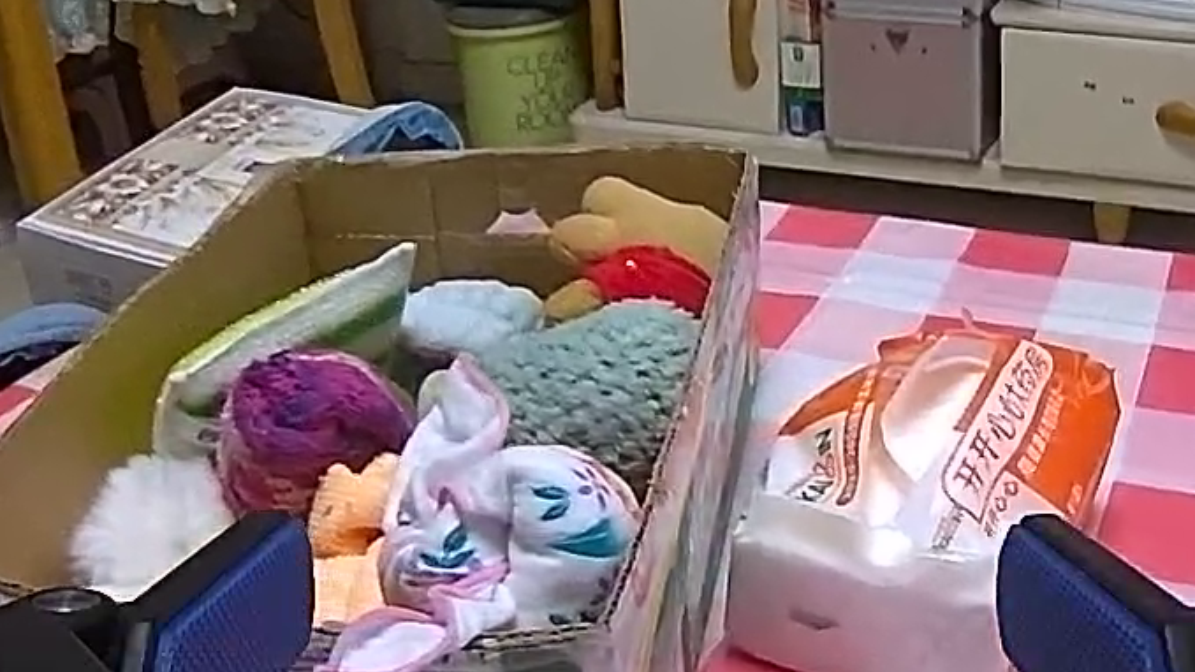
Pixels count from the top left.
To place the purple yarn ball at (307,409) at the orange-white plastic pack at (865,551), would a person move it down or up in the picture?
Down
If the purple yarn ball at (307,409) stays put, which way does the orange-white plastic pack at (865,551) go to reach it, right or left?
Left
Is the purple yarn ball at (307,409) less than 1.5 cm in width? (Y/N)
N
